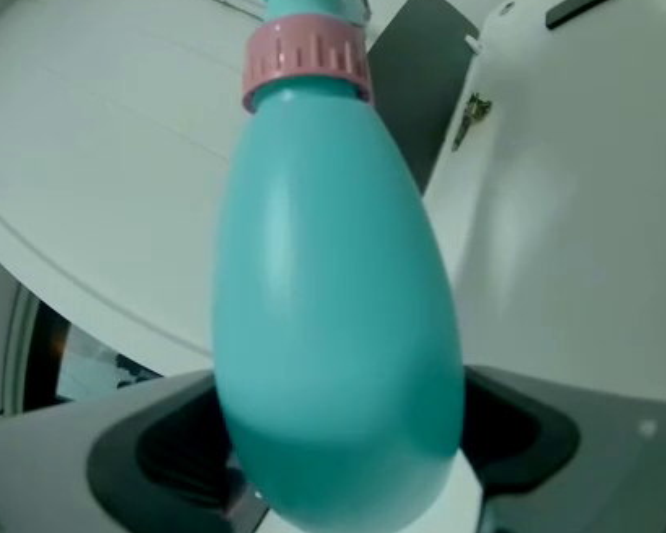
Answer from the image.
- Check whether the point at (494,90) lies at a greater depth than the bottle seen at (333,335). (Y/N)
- Y
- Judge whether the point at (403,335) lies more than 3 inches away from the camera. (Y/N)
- N
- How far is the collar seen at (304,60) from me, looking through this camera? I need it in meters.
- 0.058 meters
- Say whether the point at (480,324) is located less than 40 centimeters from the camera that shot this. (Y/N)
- Y
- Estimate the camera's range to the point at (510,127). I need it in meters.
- 0.303 meters
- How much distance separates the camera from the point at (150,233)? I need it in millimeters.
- 520 millimeters
